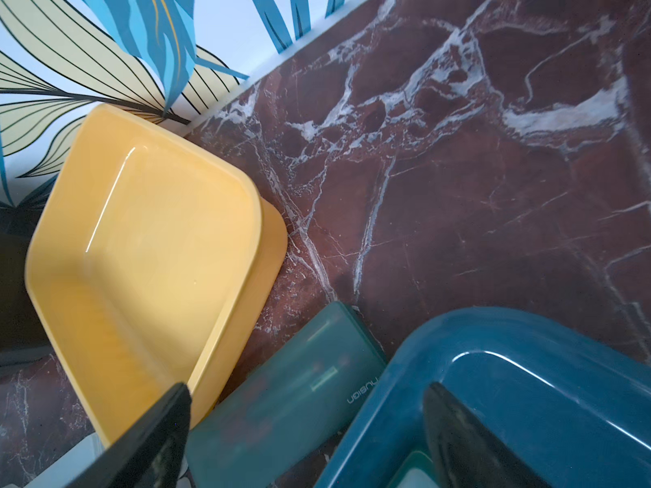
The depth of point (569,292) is 18.4 cm.
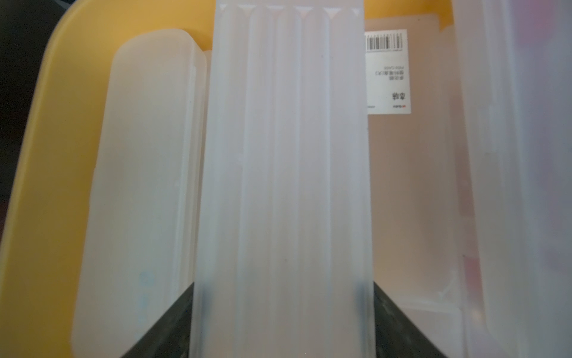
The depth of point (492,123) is 8.6 cm.
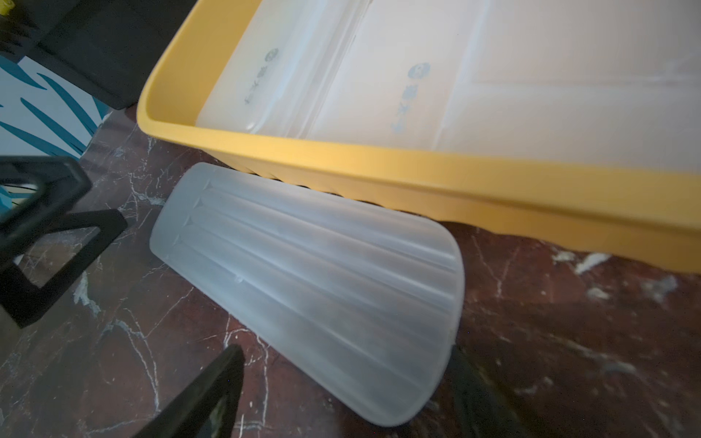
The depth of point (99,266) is 24.8 cm.
